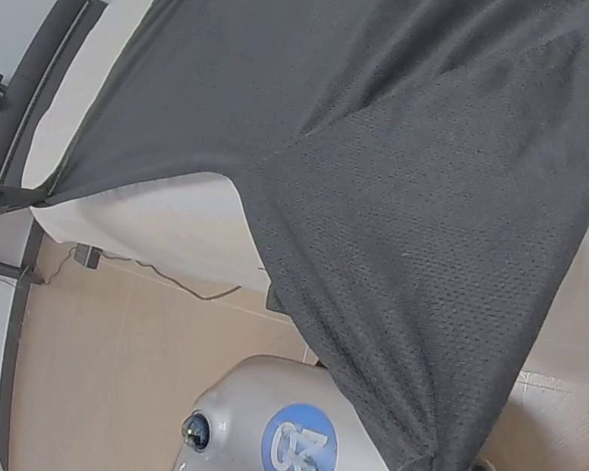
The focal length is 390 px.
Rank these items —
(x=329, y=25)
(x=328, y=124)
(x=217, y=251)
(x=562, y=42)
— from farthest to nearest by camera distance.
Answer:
(x=217, y=251) > (x=329, y=25) > (x=328, y=124) > (x=562, y=42)

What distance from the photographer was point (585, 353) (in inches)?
4.96

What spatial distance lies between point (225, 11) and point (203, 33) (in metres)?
0.028

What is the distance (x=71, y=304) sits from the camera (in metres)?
1.730

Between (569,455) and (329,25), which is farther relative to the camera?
(569,455)

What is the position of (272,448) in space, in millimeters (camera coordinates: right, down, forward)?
(-34, 217, 387)

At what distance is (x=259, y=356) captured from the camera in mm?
504

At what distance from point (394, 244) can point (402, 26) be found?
10.9 cm

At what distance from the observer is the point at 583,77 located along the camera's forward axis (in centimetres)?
11.2

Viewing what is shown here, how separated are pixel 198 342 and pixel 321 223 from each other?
2.909 ft

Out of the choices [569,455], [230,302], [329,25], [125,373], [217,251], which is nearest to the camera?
[329,25]

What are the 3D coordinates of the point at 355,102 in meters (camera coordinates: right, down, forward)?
(0.026, -0.062, 0.179)

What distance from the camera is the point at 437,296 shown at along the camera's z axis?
0.401 feet

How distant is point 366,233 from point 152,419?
1.103 metres

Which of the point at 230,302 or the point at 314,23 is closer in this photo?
the point at 314,23

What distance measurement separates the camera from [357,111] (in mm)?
179

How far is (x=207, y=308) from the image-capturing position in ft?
3.262

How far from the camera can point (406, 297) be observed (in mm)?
130

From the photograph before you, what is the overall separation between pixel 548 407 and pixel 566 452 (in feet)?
0.233

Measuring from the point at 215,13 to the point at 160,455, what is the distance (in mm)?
1030

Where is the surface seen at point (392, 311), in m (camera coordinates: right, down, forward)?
(0.033, 0.026, 0.131)

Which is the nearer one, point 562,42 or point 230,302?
point 562,42

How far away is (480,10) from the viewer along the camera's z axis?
151mm
